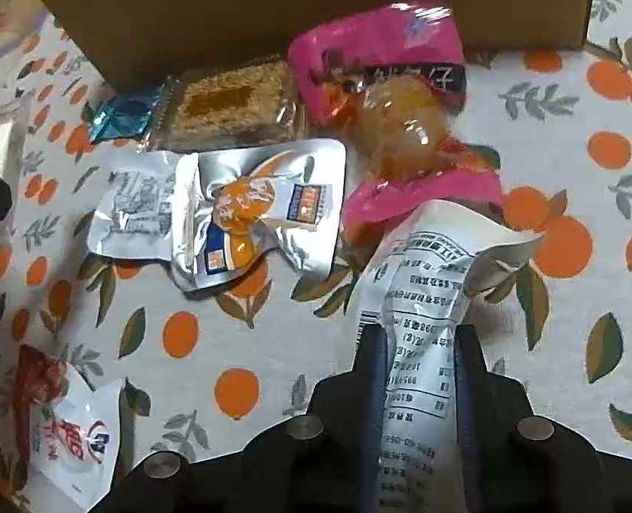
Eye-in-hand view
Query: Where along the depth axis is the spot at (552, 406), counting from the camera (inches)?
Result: Approx. 5.6 in
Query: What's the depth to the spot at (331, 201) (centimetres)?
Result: Approx. 19.8 cm
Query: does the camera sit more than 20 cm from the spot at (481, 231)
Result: Nope
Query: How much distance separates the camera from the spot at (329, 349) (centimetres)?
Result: Approx. 18.1 cm
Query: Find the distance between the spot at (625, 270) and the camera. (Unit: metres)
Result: Approx. 0.150 m
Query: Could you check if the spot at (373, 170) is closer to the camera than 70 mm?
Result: Nope
